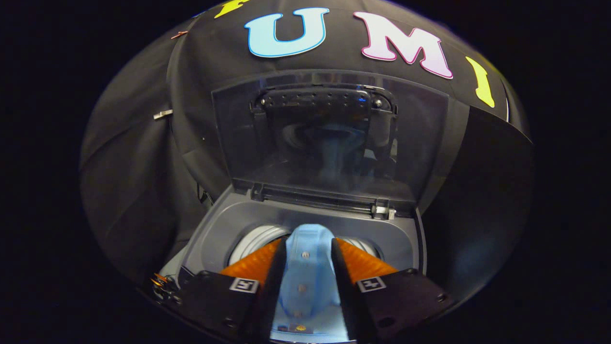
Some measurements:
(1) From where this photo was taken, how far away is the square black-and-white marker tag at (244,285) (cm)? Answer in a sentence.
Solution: The square black-and-white marker tag at (244,285) has a depth from the camera of 5.7 cm.
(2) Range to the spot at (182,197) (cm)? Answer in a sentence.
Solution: In camera coordinates, the spot at (182,197) has a depth of 73.9 cm.
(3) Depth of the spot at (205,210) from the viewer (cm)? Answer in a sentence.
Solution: Measured from the camera, the spot at (205,210) is 91.2 cm away.
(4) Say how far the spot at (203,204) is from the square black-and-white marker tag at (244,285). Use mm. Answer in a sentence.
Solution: The distance separating the spot at (203,204) and the square black-and-white marker tag at (244,285) is roughly 1076 mm.
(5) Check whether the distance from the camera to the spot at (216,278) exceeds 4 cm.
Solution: yes
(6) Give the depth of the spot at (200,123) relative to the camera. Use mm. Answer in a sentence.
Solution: Looking through the camera, the spot at (200,123) is about 607 mm away.
